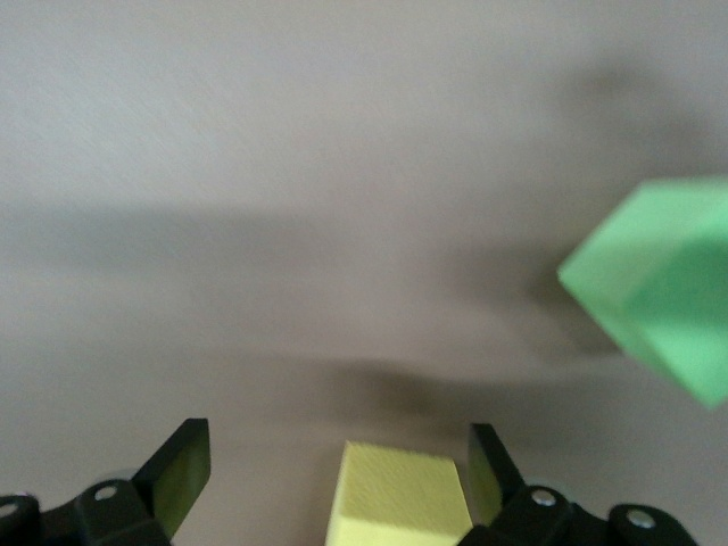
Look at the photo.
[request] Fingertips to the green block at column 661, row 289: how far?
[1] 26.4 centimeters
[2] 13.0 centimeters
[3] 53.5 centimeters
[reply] 2
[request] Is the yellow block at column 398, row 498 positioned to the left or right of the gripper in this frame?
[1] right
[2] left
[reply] 1
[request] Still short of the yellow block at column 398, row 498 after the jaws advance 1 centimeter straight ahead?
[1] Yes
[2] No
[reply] 1
